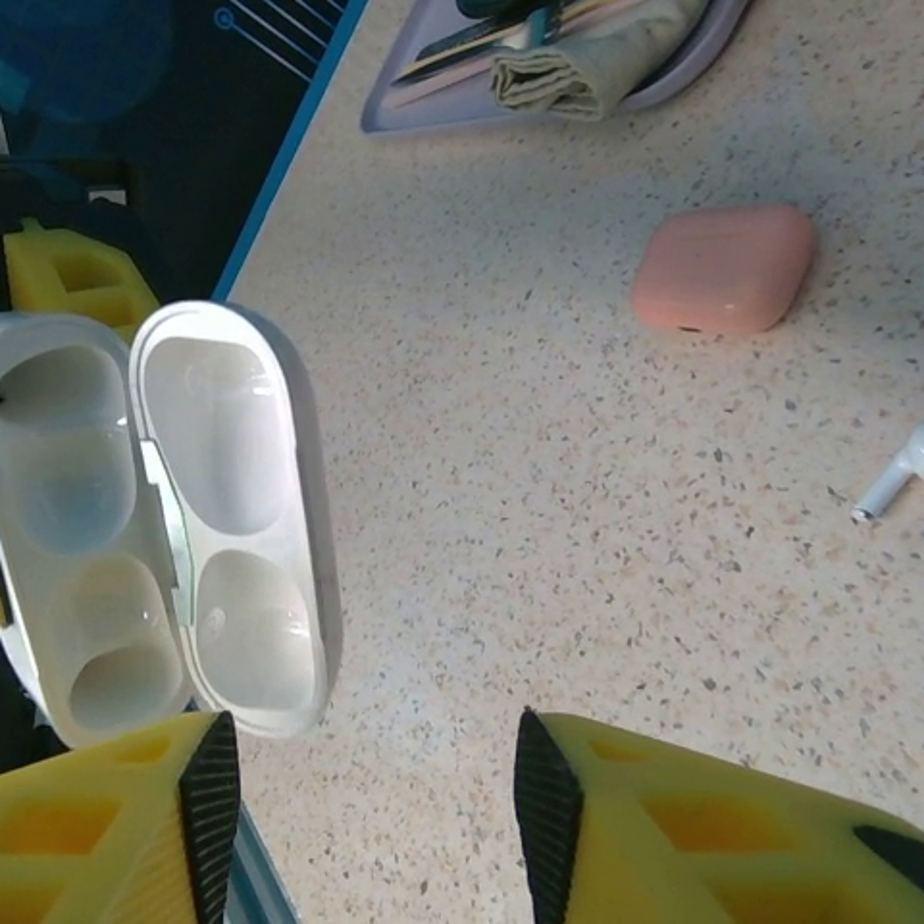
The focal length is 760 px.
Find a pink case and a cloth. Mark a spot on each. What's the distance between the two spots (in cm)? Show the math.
Pink case: at (722, 270), depth ≈ 24.8 cm
Cloth: at (582, 76), depth ≈ 31.0 cm
Offset in the image plane ≈ 10.1 cm
Depth offset = 31.0 - 24.8 = 6.2 cm
Total distance = √(offset in the image plane² + depth offset²) = √(10.1² + 6.2²) = 11.9 cm
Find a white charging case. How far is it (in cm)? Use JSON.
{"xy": [151, 489], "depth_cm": 10.0}
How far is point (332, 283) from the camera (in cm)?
52.5
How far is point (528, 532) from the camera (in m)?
0.304
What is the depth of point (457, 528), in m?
0.338
